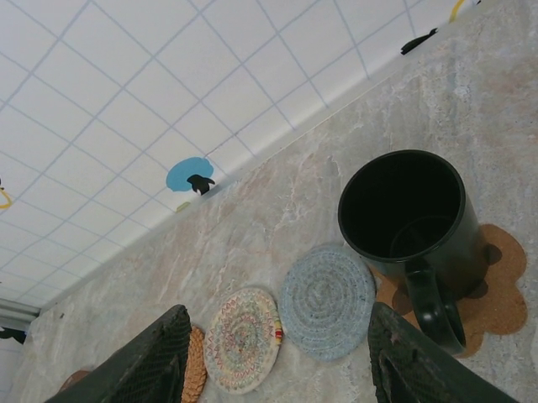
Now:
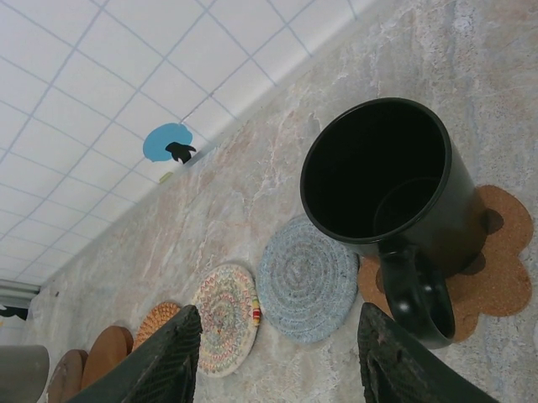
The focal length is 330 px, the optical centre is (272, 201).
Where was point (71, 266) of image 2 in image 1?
[79, 288]
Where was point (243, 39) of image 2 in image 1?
[270, 89]
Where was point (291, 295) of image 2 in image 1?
[312, 316]
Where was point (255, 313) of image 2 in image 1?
[277, 333]
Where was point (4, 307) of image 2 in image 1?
[2, 328]
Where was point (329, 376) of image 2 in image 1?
[349, 390]
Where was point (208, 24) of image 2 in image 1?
[241, 75]
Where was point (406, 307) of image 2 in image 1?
[429, 317]
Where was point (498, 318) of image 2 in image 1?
[500, 336]
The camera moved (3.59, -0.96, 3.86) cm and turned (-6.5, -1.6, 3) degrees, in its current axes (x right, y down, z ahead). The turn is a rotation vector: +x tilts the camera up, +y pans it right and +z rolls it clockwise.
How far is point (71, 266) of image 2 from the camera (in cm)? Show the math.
In image 1: (79, 288)
Lens distortion: small
Without the rotation = (79, 288) rotated by (6.5, 1.6, -3) degrees = (99, 257)
Shift in x = 99 − 71 = 28 px
Pixels from centre = 99 − 272 = -173 px
Depth = (focal length × move right − pixels from centre × move ahead) / shift = (330 × 3.59 − (-173) × 3.86) / 28 = (1184.7 − (-667.78)) / 28 = 1852.48 / 28 = 66.2 cm
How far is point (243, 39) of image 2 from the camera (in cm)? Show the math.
In image 1: (270, 89)
Lens distortion: small
Without the rotation = (270, 89) rotated by (6.5, 1.6, -3) degrees = (272, 45)
Shift in x = 272 − 243 = 29 px
Pixels from centre = 272 − 272 = 0 px
Depth = (focal length × move right − pixels from centre × move ahead) / shift = (330 × 3.59 − 0 × 3.86) / 29 = (1184.7 − 0) / 29 = 1184.7 / 29 = 40.9 cm
